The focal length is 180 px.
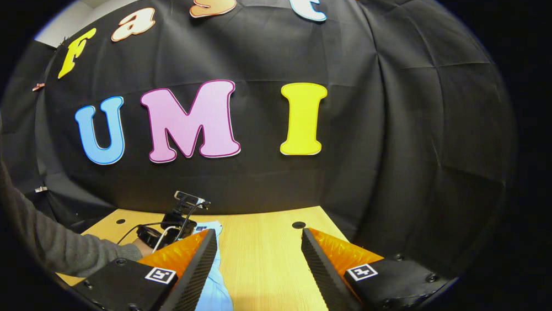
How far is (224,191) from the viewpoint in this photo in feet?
2.085

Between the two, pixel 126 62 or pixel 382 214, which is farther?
pixel 382 214

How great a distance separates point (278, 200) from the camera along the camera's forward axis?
69.8 cm

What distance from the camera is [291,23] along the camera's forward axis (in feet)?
1.677

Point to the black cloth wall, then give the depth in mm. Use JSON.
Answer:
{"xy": [398, 131], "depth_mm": 605}

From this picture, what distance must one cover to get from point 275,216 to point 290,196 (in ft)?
0.376

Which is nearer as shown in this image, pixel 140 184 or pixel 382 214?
pixel 140 184

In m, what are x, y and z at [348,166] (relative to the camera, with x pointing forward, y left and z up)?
(0.715, -0.313, -0.054)

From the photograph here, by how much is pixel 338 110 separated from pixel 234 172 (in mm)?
482

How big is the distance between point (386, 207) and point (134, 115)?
1112 millimetres

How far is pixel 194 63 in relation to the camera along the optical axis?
1.559ft

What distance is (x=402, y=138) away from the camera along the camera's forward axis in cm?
59.1

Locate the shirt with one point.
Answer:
[213, 302]

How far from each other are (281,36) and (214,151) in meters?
0.544

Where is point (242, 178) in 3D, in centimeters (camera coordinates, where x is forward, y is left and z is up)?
(63.3, 12.0, -9.7)

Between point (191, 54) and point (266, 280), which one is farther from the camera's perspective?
point (191, 54)

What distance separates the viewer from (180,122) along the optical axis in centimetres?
51.3

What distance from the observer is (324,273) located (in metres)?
0.079

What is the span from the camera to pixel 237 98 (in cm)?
54.3
